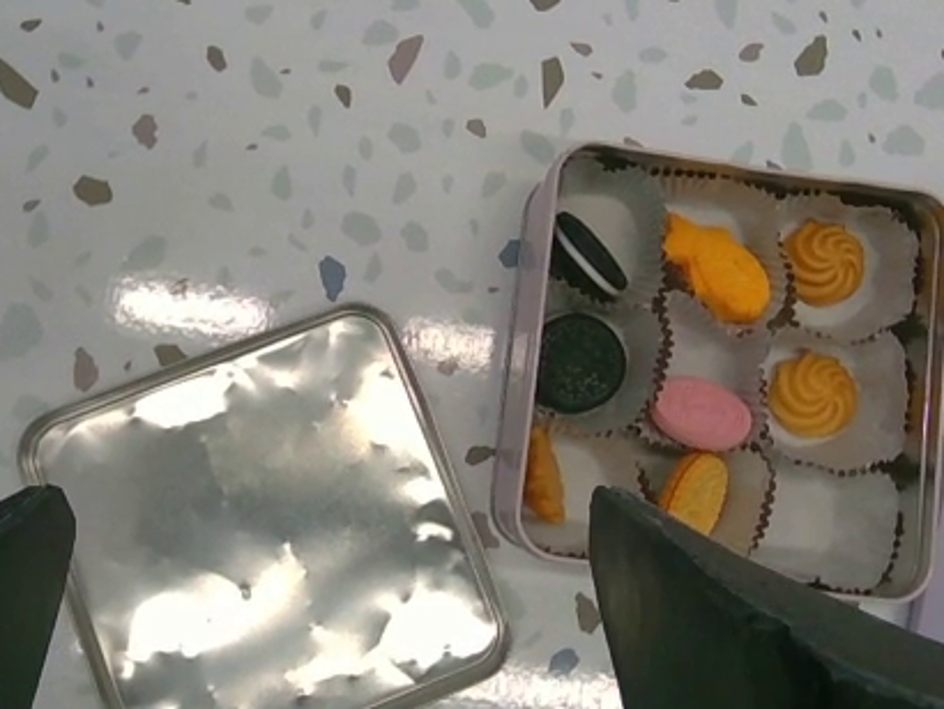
To avoid a collision with the square metal tin at (282, 588), should the gripper sidestep left or right? Format: JSON

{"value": "right"}

gripper goes 61mm forward, fingertips past the square metal tin at (282, 588)? Format: JSON

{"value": false}

